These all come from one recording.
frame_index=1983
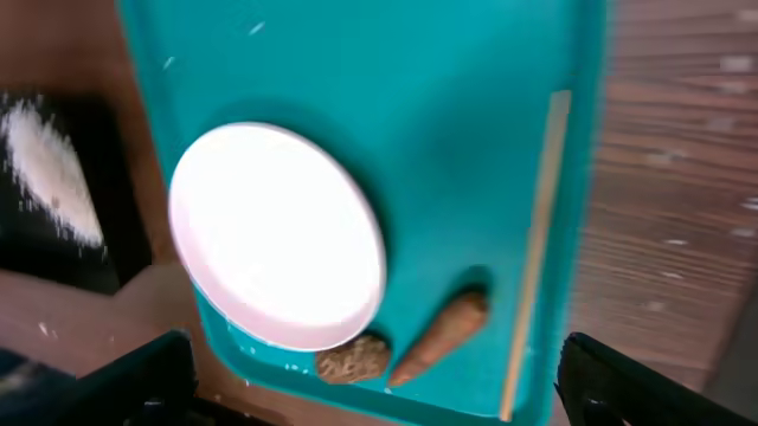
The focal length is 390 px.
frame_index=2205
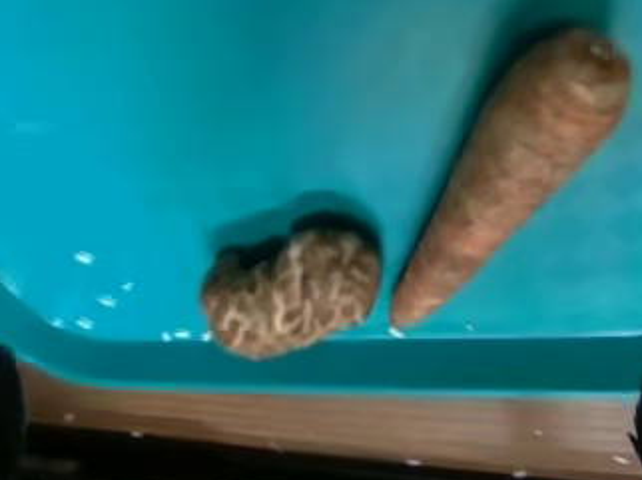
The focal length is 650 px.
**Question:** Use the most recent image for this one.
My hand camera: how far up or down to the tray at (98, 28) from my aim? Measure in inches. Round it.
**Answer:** up by 1 inch

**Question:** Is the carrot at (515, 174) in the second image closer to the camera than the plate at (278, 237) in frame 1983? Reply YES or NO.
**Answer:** YES

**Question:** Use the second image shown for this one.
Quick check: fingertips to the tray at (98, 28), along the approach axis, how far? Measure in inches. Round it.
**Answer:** 4 inches

